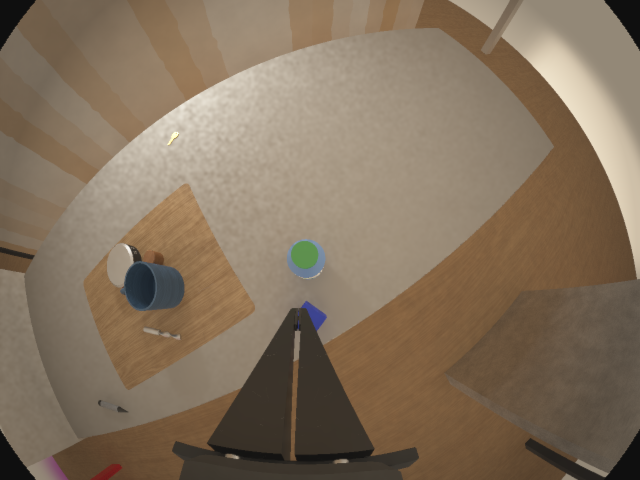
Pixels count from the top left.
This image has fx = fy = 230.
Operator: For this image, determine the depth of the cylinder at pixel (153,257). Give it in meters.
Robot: 0.326
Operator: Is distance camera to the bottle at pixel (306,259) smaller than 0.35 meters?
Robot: Yes.
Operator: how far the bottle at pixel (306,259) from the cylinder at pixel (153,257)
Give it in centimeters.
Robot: 28.2
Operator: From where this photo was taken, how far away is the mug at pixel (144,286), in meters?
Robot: 0.316
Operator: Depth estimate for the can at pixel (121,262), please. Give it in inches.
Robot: 12.5
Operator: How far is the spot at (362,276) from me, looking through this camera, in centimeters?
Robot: 35.6
